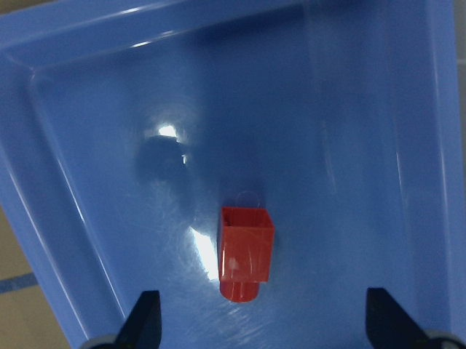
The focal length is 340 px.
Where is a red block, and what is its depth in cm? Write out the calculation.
Pixel: (247, 254)
Edges: (242, 302), (248, 206)
Apparent size = sqrt((248 - 242)^2 + (302 - 206)^2) = 96 px
Actual size: about 6.2 cm
Distance from the camera = focal length * actual size / apparent size = 340 * 6.2 / 96 = 22.0 cm
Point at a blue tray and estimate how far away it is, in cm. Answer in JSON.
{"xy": [87, 124], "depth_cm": 20.5}
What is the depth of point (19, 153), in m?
0.186
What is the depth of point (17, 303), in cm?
23.3
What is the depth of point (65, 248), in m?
0.206
